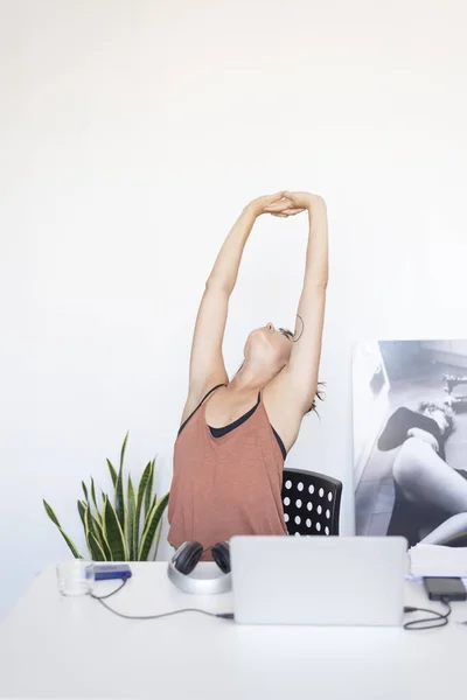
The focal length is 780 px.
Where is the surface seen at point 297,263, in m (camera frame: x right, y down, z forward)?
(0.29, -0.39, 3.52)

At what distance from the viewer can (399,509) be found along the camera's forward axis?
3.38 m

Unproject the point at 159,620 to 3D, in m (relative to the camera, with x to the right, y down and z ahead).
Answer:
(-0.16, 0.57, 1.66)

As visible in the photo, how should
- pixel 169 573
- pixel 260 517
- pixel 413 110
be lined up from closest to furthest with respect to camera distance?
1. pixel 169 573
2. pixel 260 517
3. pixel 413 110

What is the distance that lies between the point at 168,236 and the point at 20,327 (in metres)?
0.81

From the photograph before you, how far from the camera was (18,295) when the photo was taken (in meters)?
3.66

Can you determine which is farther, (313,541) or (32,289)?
(32,289)

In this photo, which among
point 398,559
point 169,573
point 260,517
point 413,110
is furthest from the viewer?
point 413,110

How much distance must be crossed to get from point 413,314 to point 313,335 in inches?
43.2

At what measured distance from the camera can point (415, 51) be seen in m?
3.48

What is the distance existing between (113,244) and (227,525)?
5.63ft

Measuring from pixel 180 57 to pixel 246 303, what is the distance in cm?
117

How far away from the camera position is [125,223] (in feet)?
11.8

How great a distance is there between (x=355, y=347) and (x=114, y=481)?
1204mm

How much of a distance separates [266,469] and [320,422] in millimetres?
1151

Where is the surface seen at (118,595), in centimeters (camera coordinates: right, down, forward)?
(-27, 57, 182)

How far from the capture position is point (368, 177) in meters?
3.49

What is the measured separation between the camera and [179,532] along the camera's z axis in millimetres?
2387

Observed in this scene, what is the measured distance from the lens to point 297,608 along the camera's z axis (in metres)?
1.60

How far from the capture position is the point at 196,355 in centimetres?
276

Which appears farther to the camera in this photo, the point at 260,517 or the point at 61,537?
the point at 61,537

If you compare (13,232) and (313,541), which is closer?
(313,541)

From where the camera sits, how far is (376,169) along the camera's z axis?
3.49 metres
